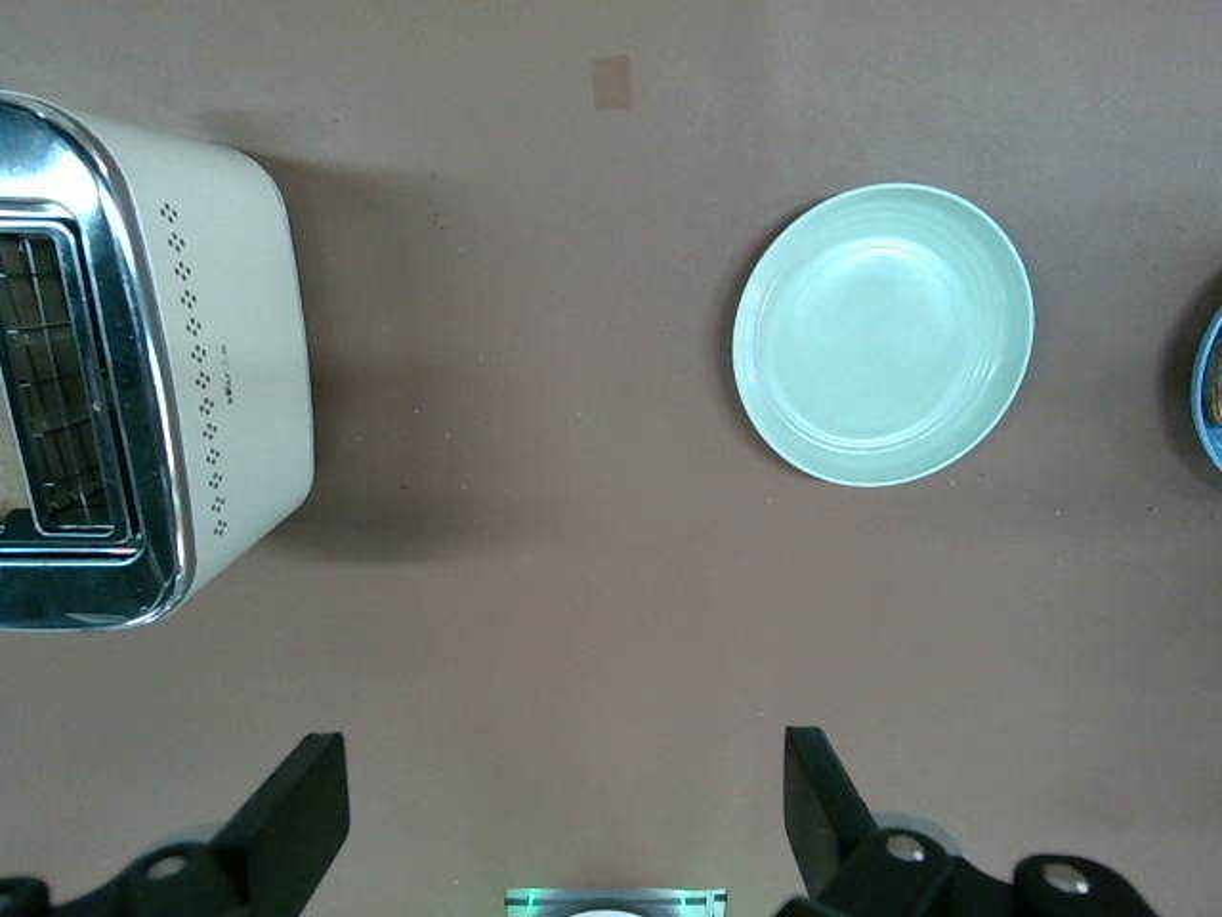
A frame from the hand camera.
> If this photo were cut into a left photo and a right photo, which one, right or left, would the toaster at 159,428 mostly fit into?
left
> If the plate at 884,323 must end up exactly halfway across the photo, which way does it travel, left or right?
left
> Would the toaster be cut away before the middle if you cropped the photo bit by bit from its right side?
no
